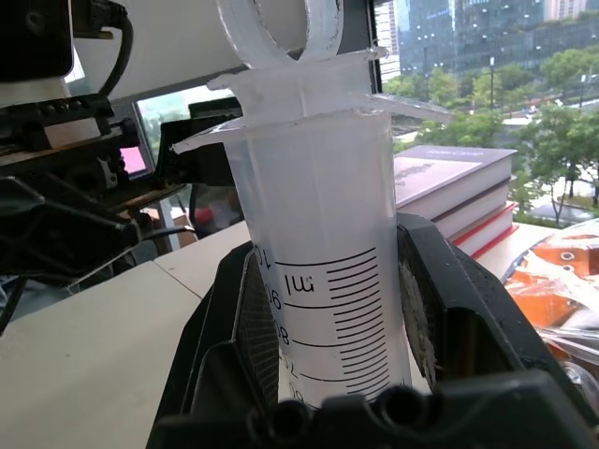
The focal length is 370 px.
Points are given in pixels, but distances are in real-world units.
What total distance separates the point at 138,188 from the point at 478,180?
0.381 metres

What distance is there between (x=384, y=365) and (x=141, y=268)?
0.553 m

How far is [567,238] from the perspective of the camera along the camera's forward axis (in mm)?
295

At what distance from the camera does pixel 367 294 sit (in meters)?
0.085

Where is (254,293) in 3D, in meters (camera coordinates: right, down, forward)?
(-0.009, 0.016, 0.083)

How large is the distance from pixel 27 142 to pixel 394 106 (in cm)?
11.7

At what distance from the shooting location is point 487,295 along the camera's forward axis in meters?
0.064

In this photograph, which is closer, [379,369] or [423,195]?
[379,369]

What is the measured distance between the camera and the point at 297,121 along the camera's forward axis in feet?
0.235

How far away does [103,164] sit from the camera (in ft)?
0.456

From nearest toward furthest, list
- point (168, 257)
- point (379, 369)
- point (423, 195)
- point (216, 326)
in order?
point (216, 326)
point (379, 369)
point (423, 195)
point (168, 257)

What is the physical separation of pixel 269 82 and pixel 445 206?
1.235 feet

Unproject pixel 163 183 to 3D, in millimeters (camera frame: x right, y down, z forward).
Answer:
(-57, -17, 162)

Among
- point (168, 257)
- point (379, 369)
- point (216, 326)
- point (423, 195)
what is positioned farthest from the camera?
point (168, 257)

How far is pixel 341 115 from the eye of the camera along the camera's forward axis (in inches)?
2.78

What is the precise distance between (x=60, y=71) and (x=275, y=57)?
0.093 m

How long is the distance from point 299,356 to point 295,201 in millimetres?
40

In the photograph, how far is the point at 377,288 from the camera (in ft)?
0.279

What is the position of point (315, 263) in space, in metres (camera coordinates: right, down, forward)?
(0.005, 0.009, 0.079)

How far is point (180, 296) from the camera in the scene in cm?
49.4

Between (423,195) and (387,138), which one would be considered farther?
(423,195)

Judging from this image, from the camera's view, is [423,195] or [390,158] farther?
[423,195]

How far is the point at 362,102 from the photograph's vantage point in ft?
0.245
